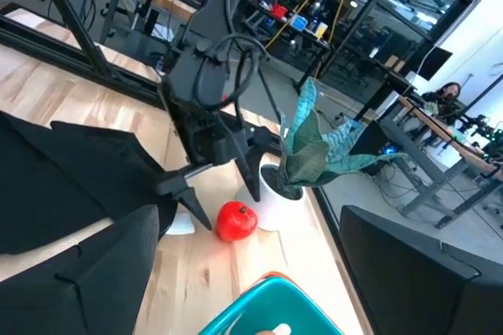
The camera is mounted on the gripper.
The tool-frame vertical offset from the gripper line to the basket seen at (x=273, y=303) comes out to 192 millimetres down.
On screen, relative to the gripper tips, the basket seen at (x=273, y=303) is lower.
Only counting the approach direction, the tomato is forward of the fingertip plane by 271 millimetres.
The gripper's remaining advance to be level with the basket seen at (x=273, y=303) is 151 millimetres.
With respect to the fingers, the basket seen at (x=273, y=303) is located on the right.
